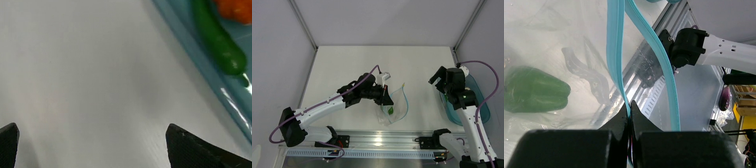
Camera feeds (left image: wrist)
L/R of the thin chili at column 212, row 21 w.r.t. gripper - Right.
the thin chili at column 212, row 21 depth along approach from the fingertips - 20.7 cm.
